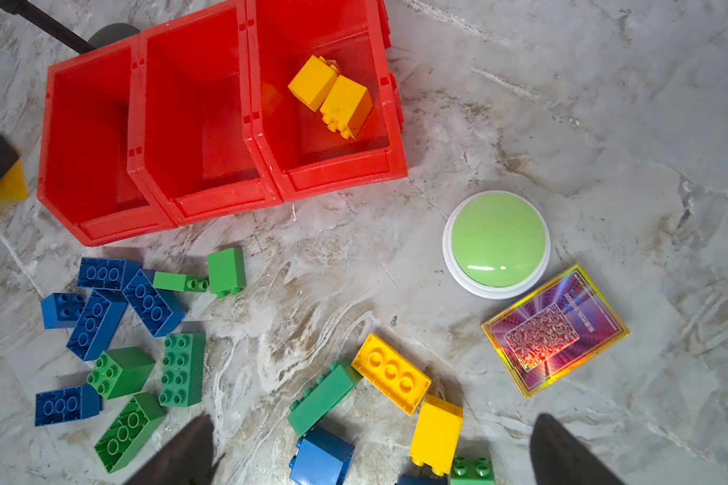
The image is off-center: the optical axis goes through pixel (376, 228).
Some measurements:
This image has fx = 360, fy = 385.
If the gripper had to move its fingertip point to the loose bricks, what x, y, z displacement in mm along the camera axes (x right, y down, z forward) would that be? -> -187, 73, 253
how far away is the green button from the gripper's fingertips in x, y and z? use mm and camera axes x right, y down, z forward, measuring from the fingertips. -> 97, -45, 185
